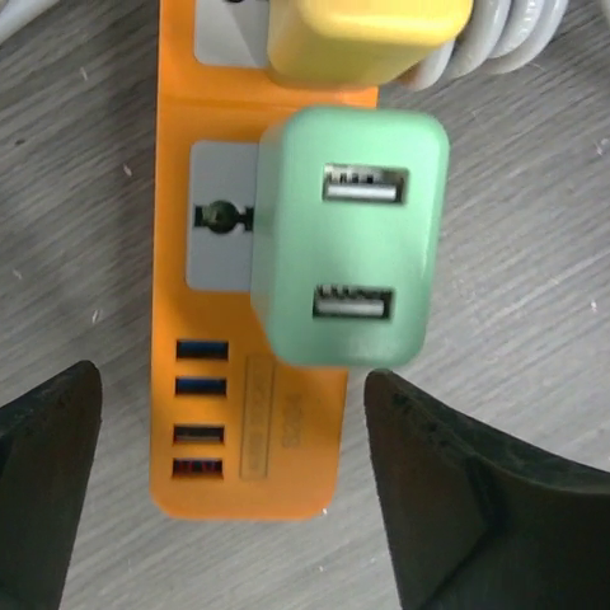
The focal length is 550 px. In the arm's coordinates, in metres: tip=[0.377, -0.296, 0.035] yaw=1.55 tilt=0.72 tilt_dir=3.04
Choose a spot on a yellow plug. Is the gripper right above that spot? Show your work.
Yellow plug: pixel (342, 43)
Where the gripper would land: (230, 374)
Offset right in the picture: about 0.014 m
Offset up in the picture: about 0.067 m
Picture right, in the arm's axes = (cos(yaw), sin(yaw)) = (cos(1.55), sin(1.55)) = (0.021, 1.000)
Picture up, in the arm's axes = (-sin(yaw), cos(yaw)) = (-1.000, 0.021)
Move = offset right * picture right + offset up * picture up = 0.014 * (0.021, 1.000) + 0.067 * (-1.000, 0.021) = (-0.067, 0.015) m
Goal = tip + move = (0.377, -0.296) + (-0.067, 0.015) = (0.310, -0.281) m
Length of the move = sqrt((-0.067)^2 + 0.015^2) = 0.069 m
Lined up (within 0.02 m)? 0.069 >= 0.02, so no
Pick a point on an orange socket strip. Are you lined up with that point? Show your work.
Orange socket strip: pixel (249, 469)
Where the gripper would land: (230, 374)
Offset right in the picture: about 0.004 m
Offset up in the picture: about -0.021 m
Picture right, in the arm's axes = (cos(yaw), sin(yaw)) = (cos(1.55), sin(1.55)) = (0.021, 1.000)
Picture up, in the arm's axes = (-sin(yaw), cos(yaw)) = (-1.000, 0.021)
Move = offset right * picture right + offset up * picture up = 0.004 * (0.021, 1.000) + (-0.021) * (-1.000, 0.021) = (0.021, 0.004) m
Goal = tip + move = (0.377, -0.296) + (0.021, 0.004) = (0.398, -0.292) m
Length of the move = sqrt(0.021^2 + 0.004^2) = 0.021 m
Lined up (within 0.02 m)? 0.021 >= 0.02, so no
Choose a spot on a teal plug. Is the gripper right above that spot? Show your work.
Teal plug: pixel (353, 162)
Where the gripper would land: (230, 374)
Offset right in the picture: about 0.014 m
Offset up in the picture: about 0.049 m
Picture right, in the arm's axes = (cos(yaw), sin(yaw)) = (cos(1.55), sin(1.55)) = (0.021, 1.000)
Picture up, in the arm's axes = (-sin(yaw), cos(yaw)) = (-1.000, 0.021)
Move = offset right * picture right + offset up * picture up = 0.014 * (0.021, 1.000) + 0.049 * (-1.000, 0.021) = (-0.049, 0.015) m
Goal = tip + move = (0.377, -0.296) + (-0.049, 0.015) = (0.328, -0.281) m
Length of the move = sqrt((-0.049)^2 + 0.015^2) = 0.051 m
Lined up (within 0.02 m)? 0.051 >= 0.02, so no
